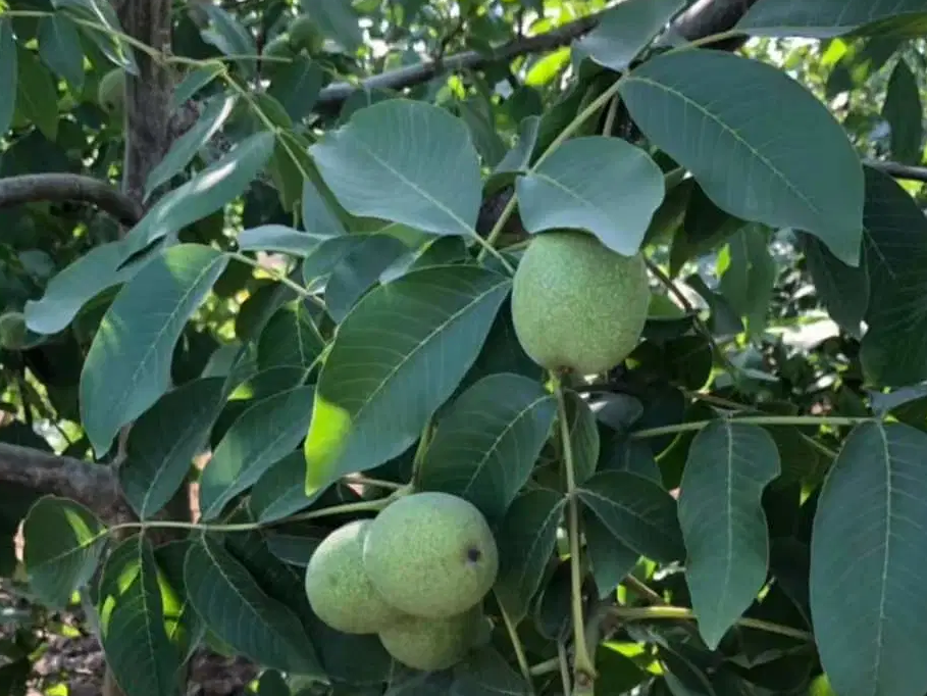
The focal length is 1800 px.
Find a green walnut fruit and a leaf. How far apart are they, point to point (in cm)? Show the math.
Green walnut fruit: pixel (578, 304), depth ≈ 62.3 cm
Leaf: pixel (889, 576), depth ≈ 59.8 cm
Difference in the image plane ≈ 13.7 cm
Depth difference = 62.3 - 59.8 = 2.5 cm
Total distance = √(difference in the image plane² + depth difference²) = √(13.7² + 2.5²) = 13.9 cm
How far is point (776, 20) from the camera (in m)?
0.646
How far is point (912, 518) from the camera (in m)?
0.613
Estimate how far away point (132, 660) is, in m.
0.792
